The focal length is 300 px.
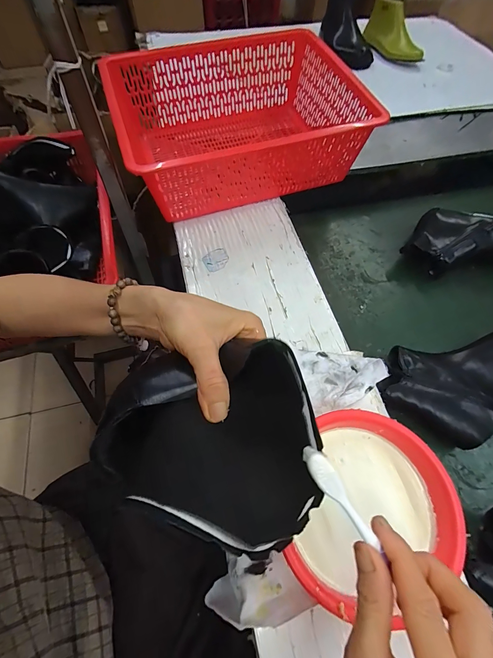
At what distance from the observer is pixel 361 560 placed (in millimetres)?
197

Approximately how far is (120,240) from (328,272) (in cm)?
47.1

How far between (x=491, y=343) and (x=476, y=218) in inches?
10.67

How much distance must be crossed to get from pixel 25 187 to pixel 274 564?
0.729 m

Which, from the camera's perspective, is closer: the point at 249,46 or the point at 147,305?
the point at 147,305

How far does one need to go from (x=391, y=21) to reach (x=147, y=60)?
80.3cm

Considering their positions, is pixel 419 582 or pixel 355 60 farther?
pixel 355 60

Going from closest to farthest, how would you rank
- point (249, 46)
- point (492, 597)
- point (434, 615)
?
point (434, 615) → point (492, 597) → point (249, 46)

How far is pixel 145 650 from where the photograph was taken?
12.28 inches

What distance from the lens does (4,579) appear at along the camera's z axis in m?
0.195

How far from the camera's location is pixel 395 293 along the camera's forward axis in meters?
0.598

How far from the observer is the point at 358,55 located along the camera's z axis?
0.925 meters

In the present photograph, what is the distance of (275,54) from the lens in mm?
700

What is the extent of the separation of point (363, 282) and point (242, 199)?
30.0cm

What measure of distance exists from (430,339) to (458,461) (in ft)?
0.672

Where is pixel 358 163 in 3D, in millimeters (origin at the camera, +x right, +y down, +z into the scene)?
(263, -390, 715)

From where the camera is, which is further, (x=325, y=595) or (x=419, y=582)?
(x=325, y=595)

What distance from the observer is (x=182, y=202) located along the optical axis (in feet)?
1.901

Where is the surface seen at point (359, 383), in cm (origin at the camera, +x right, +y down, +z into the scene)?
(16.8, 8.1, 44.8)

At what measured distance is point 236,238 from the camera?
598 millimetres

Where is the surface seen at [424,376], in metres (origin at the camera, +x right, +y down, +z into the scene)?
(0.272, 0.073, 0.462)

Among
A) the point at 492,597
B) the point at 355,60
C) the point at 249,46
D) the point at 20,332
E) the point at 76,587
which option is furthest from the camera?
the point at 355,60

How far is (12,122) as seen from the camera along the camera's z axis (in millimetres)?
1225
